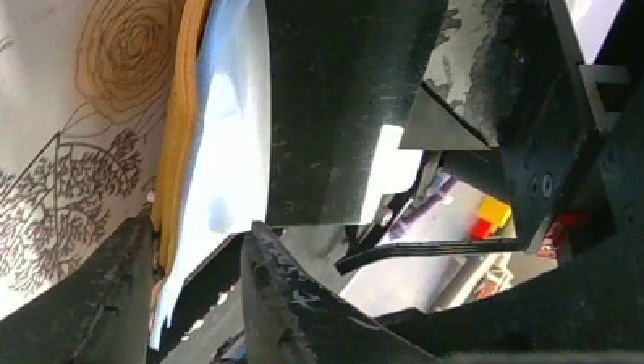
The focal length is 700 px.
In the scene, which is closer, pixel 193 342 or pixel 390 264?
pixel 193 342

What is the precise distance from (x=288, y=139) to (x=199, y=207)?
0.032m

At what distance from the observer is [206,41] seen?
0.159m

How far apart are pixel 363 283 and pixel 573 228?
0.293 m

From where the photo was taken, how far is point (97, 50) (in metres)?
0.145

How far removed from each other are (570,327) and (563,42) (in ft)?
0.289

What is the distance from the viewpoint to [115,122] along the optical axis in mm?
163

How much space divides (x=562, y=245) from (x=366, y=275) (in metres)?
0.279

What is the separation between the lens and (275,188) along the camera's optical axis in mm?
211

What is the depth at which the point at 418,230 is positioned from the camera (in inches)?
20.29

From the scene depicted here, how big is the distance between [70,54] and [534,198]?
0.120m

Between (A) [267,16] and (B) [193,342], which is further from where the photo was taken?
(B) [193,342]

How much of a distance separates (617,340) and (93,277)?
73 millimetres

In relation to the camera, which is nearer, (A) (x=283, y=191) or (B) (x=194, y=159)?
(B) (x=194, y=159)

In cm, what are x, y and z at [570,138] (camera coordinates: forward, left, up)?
(16.5, -5.4, 1.0)

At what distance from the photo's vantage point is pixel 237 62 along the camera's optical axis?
0.171 metres

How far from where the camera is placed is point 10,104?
0.427 feet

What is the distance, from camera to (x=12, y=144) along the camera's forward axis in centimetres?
13.6

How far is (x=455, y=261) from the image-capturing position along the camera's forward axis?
0.772 m

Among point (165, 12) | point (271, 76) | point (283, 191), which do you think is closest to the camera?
point (165, 12)

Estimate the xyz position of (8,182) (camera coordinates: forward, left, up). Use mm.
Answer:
(140, 67, 0)

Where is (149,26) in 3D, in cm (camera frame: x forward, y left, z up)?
(15.6, 4.0, 3.6)

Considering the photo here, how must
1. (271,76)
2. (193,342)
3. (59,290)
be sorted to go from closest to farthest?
(59,290)
(271,76)
(193,342)
